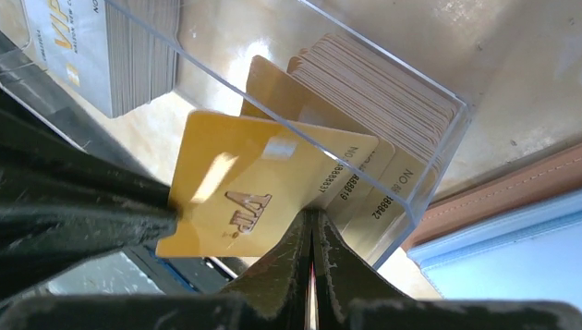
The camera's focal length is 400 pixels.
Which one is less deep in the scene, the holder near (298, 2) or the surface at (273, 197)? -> The surface at (273, 197), I think.
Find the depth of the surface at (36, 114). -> The camera is 35.3 centimeters from the surface at (36, 114).
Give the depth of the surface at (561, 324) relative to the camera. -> Maybe 3.0 centimeters.
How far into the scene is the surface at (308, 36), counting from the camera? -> Roughly 16.1 centimeters.
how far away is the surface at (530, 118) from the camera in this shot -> About 12.6 centimeters from the camera.
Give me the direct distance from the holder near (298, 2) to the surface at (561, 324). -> The distance is about 14.8 centimeters.
